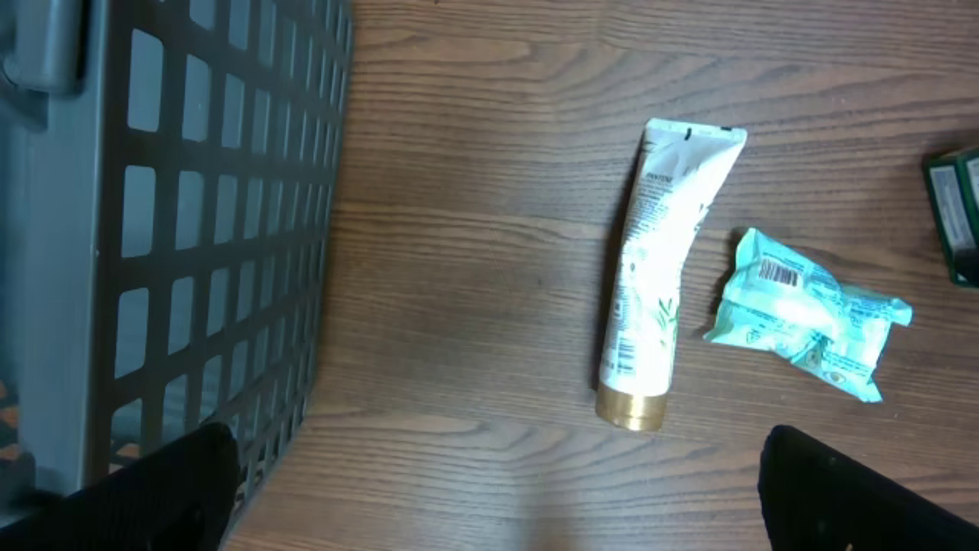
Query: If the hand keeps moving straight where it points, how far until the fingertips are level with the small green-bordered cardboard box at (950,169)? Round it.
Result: about 25cm
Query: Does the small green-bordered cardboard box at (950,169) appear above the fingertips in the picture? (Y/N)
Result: Y
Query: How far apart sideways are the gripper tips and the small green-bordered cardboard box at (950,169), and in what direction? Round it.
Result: 30cm right
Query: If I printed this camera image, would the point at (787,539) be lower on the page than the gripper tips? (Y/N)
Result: Y
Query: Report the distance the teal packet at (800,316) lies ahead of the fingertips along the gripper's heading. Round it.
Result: about 21cm
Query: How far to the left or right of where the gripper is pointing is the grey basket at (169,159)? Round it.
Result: 10cm left
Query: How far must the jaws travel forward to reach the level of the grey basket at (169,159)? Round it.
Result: about 8cm
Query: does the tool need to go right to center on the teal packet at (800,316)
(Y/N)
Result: Y
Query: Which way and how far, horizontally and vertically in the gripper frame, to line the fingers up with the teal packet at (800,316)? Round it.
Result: 20cm right; 9cm down
